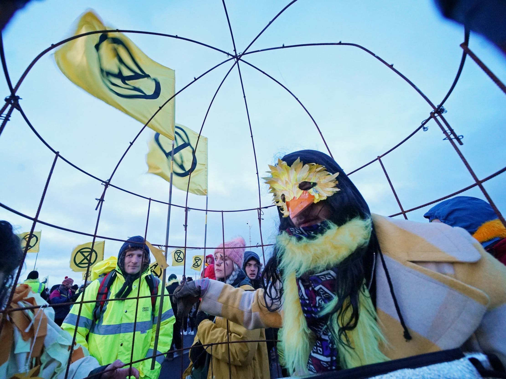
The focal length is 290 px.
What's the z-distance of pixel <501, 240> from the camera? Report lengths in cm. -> I'd estimate 98.3 cm.
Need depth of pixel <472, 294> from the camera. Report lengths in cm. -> It's 61.1 cm away.
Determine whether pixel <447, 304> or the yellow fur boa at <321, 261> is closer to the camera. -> Pretty sure it's pixel <447, 304>.
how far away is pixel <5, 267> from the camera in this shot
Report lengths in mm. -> That's 820 mm.
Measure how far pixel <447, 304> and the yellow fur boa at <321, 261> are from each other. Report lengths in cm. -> Best guess: 29.1 cm.
